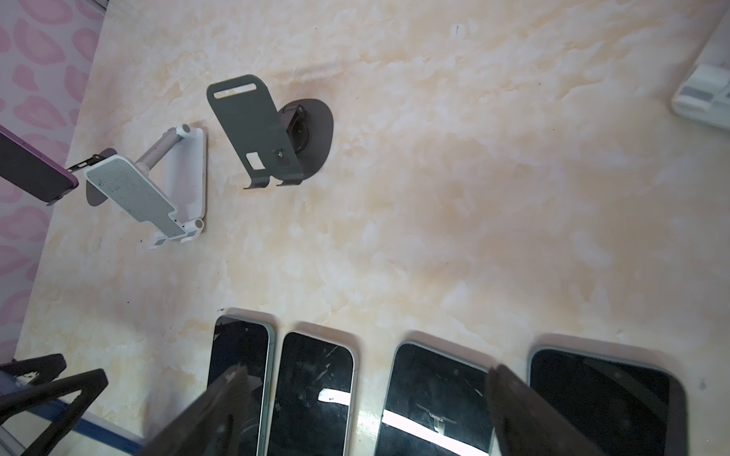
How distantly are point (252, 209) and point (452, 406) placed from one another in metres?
0.244

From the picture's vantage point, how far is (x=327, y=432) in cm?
21.0

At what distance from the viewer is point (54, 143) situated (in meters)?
0.521

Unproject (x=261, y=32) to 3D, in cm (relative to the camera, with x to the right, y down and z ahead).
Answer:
(-12.5, -22.1, 32.7)

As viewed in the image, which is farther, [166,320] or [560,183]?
[166,320]

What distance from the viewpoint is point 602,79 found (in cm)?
18.4

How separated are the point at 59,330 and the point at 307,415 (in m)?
0.436

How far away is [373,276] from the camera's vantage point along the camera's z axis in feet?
0.736

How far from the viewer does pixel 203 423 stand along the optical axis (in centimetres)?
7.0

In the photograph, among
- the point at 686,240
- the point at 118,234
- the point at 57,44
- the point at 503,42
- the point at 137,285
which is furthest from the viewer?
the point at 57,44

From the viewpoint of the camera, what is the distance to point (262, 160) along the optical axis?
240 mm

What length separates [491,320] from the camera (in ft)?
0.613

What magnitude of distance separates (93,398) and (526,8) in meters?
0.436

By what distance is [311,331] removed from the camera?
0.783 feet

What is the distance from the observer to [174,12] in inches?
16.24

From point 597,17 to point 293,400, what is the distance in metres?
0.354

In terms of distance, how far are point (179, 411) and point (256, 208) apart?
21.4 cm

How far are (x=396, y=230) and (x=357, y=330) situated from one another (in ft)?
0.273

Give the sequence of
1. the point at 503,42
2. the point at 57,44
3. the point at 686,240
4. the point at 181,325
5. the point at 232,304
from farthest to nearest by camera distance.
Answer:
the point at 57,44
the point at 181,325
the point at 232,304
the point at 503,42
the point at 686,240

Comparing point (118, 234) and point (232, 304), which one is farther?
point (118, 234)

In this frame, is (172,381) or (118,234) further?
(118,234)

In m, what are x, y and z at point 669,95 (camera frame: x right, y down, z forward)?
(0.190, -0.078, 0.169)

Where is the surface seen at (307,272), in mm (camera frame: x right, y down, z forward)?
(-53, 39, 250)
